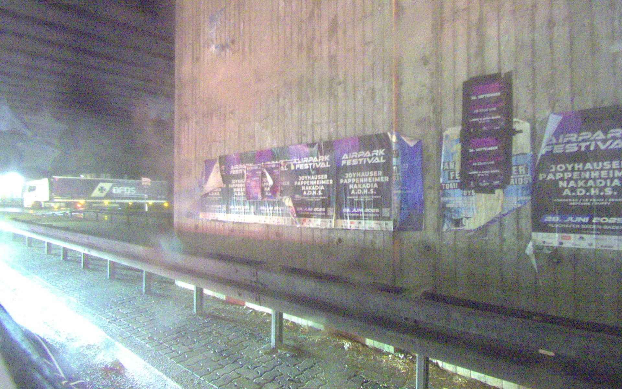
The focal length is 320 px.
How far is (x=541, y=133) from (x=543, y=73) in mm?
376

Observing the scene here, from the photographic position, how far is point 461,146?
2.44 m

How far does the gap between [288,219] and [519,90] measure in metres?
2.33

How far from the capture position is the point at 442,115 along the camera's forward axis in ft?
8.33

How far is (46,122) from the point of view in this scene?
601 inches

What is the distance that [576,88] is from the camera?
2.01 metres

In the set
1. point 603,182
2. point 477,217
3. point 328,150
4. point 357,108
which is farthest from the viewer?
point 328,150

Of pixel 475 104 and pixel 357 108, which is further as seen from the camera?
pixel 357 108

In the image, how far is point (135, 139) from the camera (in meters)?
19.0

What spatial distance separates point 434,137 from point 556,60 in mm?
873

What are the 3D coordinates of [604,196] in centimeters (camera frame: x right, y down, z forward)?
(178, 2, 193)

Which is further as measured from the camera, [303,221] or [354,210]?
[303,221]

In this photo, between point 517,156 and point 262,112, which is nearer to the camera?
point 517,156

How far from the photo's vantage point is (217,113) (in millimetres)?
4465

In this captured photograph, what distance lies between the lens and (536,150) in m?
2.14

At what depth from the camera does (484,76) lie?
232cm

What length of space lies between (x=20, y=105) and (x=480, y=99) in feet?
52.9

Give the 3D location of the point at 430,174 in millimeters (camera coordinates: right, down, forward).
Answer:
(1016, -150, 2637)

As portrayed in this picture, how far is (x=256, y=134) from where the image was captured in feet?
12.8

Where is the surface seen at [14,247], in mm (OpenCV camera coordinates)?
(-8152, 1472, 9025)

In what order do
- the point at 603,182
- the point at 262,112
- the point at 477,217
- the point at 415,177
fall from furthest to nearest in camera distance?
1. the point at 262,112
2. the point at 415,177
3. the point at 477,217
4. the point at 603,182

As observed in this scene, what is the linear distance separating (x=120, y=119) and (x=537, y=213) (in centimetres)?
1623

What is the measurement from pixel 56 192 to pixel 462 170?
5084 cm
